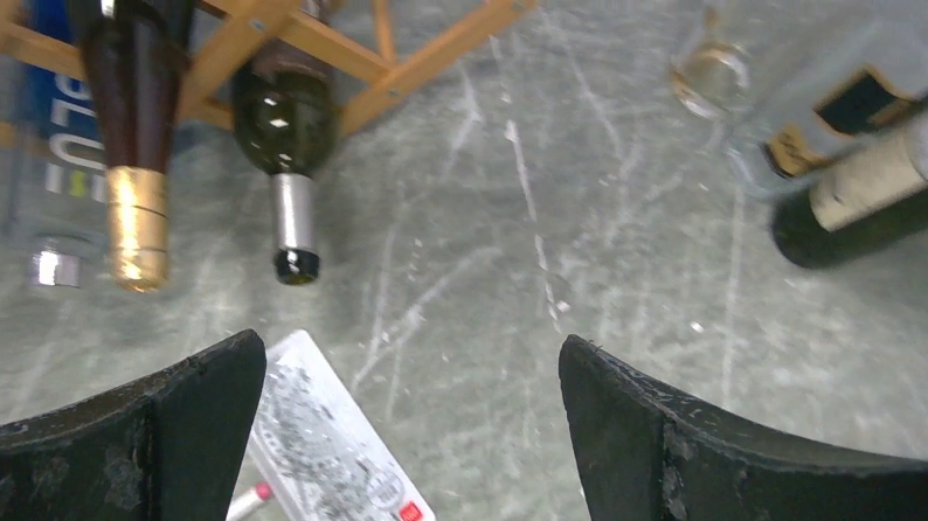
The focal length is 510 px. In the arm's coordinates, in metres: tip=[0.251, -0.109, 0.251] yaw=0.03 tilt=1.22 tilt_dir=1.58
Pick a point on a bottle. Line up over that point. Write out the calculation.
Bottle: at (839, 221)
Where the gripper would land: (399, 412)
Offset right in the picture ~ 0.327 m
Offset up in the picture ~ 0.139 m
Picture right, in the arm's axes = (cos(yaw), sin(yaw)) = (cos(0.03), sin(0.03)) = (1.000, 0.030)
Picture up, in the arm's axes = (-sin(yaw), cos(yaw)) = (-0.030, 1.000)
Move = offset right * picture right + offset up * picture up = 0.327 * (1.000, 0.030) + 0.139 * (-0.030, 1.000) = (0.323, 0.149) m
Target = tip + move = (0.251, -0.109) + (0.323, 0.149) = (0.574, 0.040) m
Length of the move = sqrt(0.323**2 + 0.149**2) = 0.356 m
Lined up already (within 0.02 m)? 0.356 >= 0.02, so no
